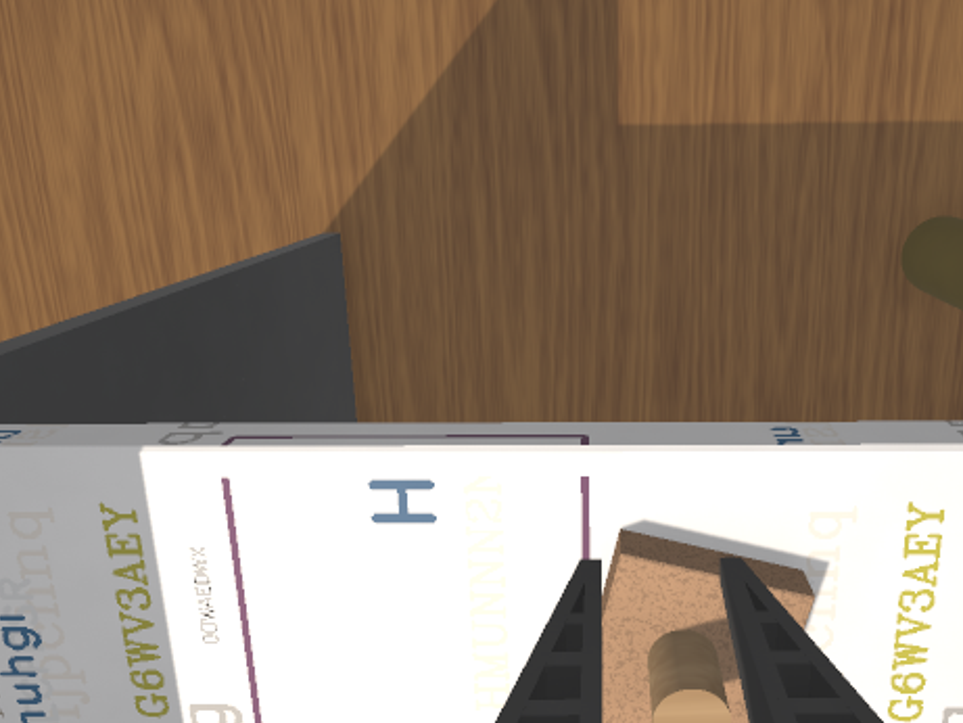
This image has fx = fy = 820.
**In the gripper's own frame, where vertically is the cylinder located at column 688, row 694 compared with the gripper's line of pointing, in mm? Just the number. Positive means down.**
110

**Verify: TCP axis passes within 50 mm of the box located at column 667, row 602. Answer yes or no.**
no

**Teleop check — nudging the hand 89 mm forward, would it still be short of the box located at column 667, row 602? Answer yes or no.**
yes

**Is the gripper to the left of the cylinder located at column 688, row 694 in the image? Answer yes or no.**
yes

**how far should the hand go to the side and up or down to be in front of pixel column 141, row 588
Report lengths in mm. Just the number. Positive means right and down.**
[-197, 109]

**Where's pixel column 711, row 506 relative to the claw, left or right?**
right

